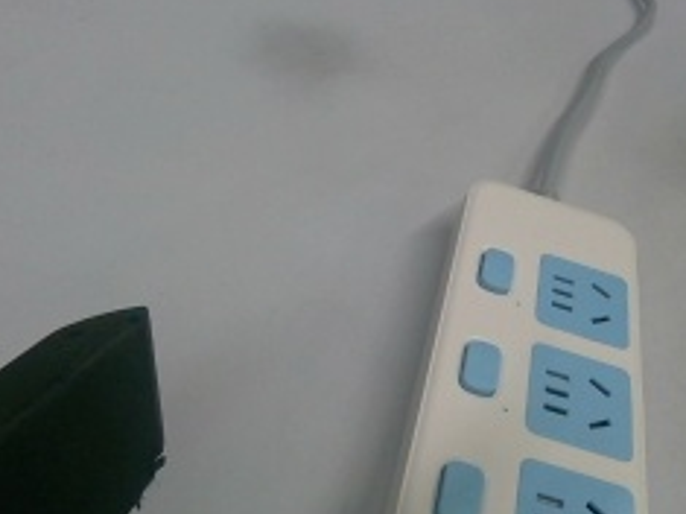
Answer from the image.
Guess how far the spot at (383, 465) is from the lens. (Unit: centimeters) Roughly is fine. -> 20cm
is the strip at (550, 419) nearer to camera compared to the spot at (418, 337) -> yes
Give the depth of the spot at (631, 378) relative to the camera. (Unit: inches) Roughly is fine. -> 8in
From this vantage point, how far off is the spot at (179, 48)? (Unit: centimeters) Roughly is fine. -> 33cm
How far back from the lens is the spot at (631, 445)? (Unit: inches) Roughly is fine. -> 7in
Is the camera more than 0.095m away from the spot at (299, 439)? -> yes
